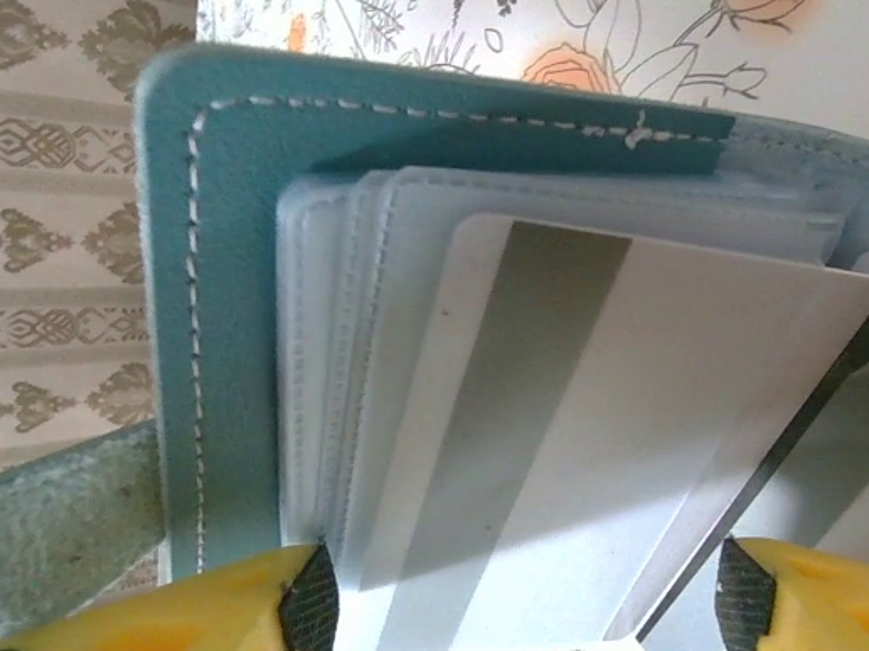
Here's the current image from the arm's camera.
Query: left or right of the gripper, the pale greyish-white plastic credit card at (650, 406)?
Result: Right.
